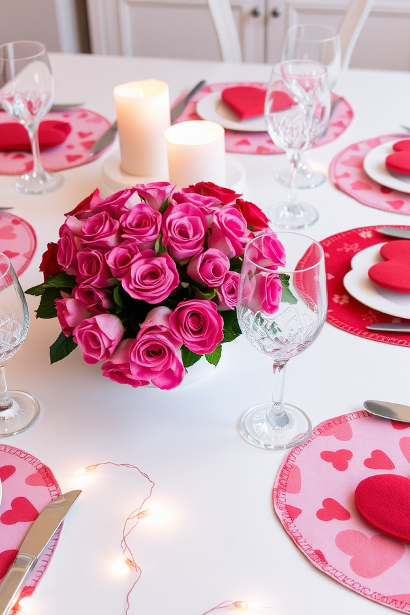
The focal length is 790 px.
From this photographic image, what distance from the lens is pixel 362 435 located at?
2.52 feet

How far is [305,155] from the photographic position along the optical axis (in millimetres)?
1262

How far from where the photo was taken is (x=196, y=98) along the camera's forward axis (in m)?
1.43

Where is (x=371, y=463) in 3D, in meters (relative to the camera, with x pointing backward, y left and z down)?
(-0.74, -0.15, 0.14)

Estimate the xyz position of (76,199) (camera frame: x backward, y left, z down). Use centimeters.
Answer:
(-117, 19, -16)

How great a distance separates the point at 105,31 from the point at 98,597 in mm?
2444

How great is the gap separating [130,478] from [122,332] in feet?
0.44

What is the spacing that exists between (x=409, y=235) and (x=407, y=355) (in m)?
0.22

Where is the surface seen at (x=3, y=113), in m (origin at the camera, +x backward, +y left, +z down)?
(-1.44, 0.38, -0.37)

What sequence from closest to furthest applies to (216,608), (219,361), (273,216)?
(216,608), (219,361), (273,216)

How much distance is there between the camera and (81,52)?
2939 millimetres

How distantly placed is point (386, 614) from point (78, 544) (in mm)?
254

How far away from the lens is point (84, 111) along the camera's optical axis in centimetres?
142

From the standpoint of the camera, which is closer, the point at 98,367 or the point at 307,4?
the point at 98,367

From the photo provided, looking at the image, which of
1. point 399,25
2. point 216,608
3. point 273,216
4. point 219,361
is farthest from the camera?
point 399,25

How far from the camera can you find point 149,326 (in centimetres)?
72

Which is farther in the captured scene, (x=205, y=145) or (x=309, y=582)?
(x=205, y=145)

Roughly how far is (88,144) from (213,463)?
0.74m

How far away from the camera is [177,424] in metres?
0.79

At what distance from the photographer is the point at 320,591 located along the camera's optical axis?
25.4 inches

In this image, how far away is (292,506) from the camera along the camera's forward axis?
2.32ft

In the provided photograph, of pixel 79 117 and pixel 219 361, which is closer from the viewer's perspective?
pixel 219 361

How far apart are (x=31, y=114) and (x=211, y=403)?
593 millimetres
